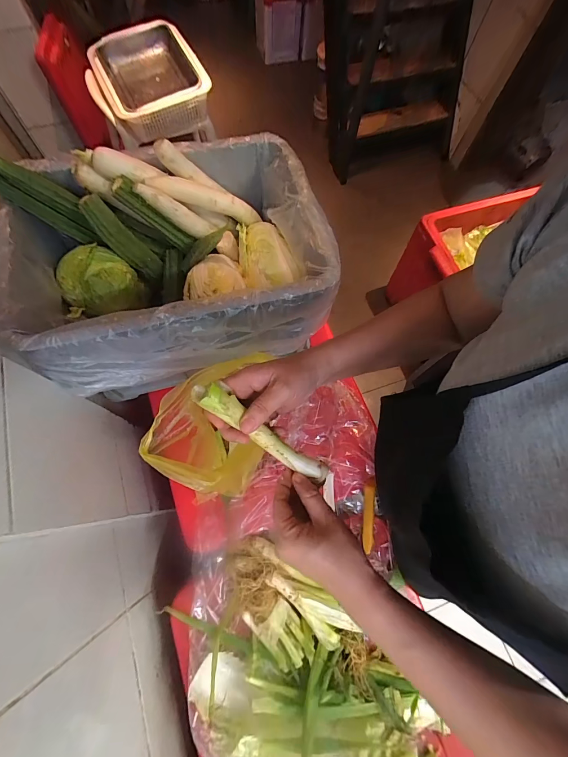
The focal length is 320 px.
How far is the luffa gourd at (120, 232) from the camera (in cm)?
63.5
